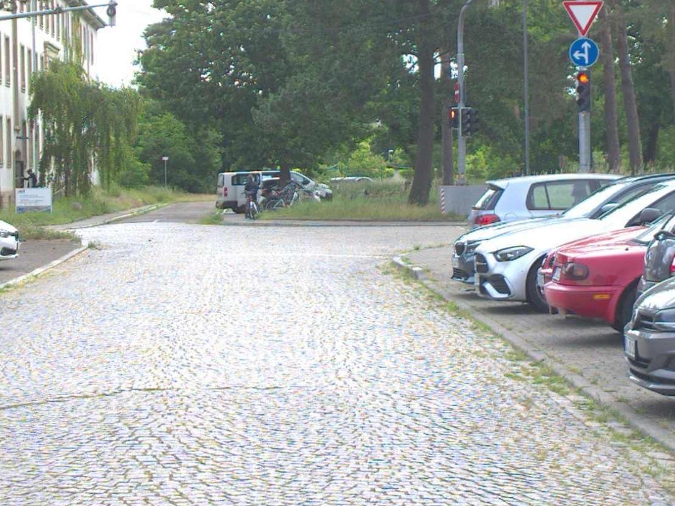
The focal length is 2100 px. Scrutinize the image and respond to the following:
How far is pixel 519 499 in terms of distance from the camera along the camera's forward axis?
9942 millimetres

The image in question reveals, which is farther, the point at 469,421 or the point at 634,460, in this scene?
the point at 469,421

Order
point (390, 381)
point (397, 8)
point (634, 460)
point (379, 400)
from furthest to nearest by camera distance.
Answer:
point (397, 8), point (390, 381), point (379, 400), point (634, 460)

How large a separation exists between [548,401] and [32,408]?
3431 millimetres

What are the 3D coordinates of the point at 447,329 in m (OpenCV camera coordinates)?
(1.09, 0.75, 20.77)

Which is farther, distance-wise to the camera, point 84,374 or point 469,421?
point 84,374

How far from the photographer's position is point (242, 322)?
21095 millimetres

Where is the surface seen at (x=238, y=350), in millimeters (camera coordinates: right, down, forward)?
(-846, 831, 17858)

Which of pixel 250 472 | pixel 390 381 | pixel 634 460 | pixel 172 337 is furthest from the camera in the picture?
pixel 172 337

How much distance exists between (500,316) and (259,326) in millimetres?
3092

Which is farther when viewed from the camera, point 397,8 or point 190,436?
point 397,8

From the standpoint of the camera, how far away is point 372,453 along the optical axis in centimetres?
1142

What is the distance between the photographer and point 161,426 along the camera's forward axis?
40.5 feet

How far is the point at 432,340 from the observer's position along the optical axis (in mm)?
19318

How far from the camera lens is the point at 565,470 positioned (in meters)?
10.9

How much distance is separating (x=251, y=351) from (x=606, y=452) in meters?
6.26

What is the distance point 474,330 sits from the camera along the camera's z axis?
21288 millimetres

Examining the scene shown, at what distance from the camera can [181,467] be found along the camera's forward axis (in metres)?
10.6

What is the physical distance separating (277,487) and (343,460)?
992mm

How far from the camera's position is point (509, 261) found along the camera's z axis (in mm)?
23157

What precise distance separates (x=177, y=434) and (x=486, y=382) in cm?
428

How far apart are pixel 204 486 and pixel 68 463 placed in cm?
118

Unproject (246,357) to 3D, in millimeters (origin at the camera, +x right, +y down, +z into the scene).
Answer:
(-746, 854, 17226)
